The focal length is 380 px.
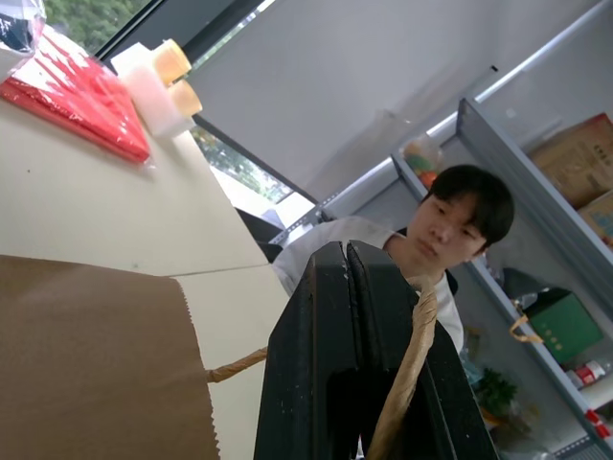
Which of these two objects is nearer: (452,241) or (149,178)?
(149,178)

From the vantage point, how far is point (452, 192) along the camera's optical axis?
79.9cm

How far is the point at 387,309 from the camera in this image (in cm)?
6.6

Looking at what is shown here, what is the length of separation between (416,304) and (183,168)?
650 millimetres

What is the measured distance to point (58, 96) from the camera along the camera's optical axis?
15.91 inches

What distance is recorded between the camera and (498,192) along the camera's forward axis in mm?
790

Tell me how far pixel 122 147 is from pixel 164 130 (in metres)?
0.14

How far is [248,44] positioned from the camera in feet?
3.38

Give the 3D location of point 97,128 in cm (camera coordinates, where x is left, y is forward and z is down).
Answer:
(24.2, 43.2, -11.8)

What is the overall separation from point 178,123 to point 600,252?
141.7 cm

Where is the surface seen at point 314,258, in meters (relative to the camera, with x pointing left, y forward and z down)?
(-0.002, 0.082, 0.006)

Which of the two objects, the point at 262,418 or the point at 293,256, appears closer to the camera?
the point at 262,418

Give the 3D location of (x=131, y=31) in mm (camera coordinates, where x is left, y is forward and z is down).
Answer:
(457, 975, -522)

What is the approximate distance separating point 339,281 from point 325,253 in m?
0.01

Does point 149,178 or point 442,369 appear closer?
point 442,369

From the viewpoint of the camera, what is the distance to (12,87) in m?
0.36

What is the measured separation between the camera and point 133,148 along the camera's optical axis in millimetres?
487

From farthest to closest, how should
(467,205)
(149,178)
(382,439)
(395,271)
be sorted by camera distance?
1. (467,205)
2. (149,178)
3. (395,271)
4. (382,439)

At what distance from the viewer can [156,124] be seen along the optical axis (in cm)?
60.3

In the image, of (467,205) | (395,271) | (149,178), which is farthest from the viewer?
(467,205)

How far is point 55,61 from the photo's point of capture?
1.443 feet

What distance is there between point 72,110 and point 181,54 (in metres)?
0.29

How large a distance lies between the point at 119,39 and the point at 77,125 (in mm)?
743
